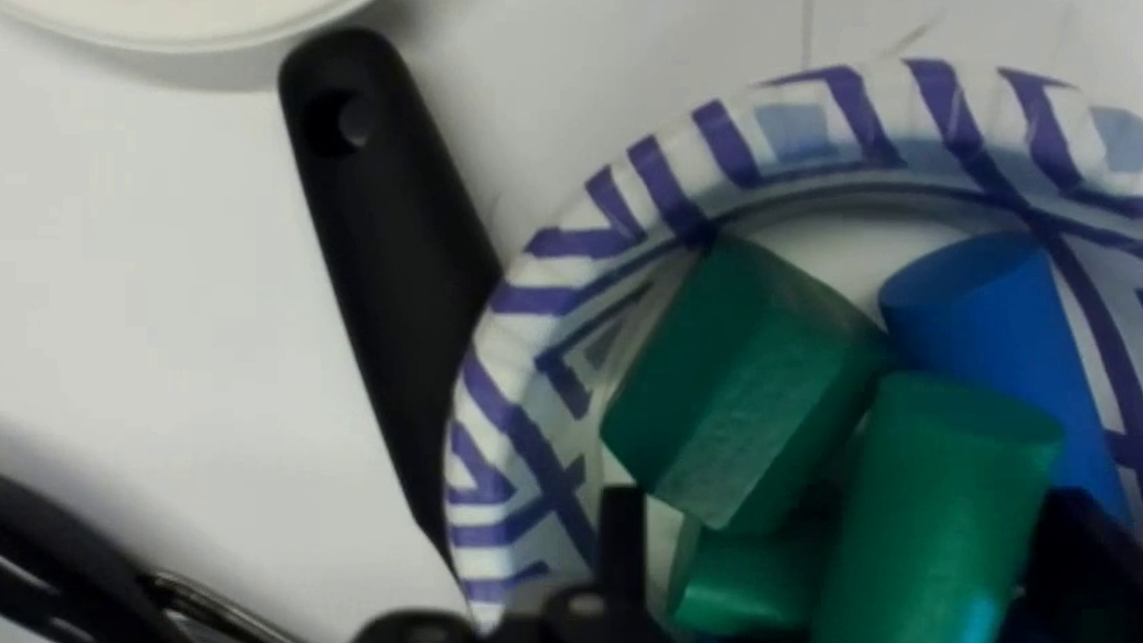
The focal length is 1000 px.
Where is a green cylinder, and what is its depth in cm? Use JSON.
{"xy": [957, 446], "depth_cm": 15.4}
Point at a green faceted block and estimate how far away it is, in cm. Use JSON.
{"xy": [740, 401], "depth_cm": 16.6}
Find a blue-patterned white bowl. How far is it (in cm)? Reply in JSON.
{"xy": [934, 136], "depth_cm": 15.2}
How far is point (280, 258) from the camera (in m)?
0.21
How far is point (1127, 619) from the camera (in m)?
0.13
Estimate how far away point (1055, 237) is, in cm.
17.7
